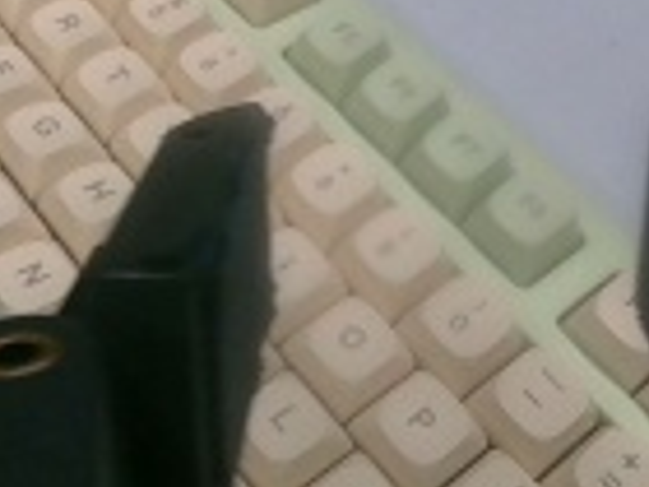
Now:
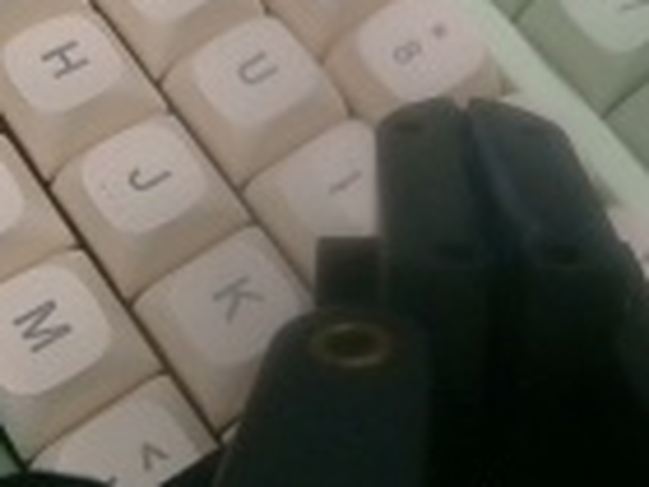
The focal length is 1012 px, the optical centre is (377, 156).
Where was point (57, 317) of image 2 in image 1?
hidden
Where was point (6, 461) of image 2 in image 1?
hidden
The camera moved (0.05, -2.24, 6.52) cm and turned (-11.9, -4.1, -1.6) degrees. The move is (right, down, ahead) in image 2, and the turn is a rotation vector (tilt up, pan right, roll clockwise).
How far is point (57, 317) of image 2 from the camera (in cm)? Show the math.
Match in image 1: hidden, so can't triangulate
Depth ≈ 11.0 cm
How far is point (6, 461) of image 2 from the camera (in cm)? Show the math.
Match in image 1: hidden, so can't triangulate
Depth ≈ 10.7 cm
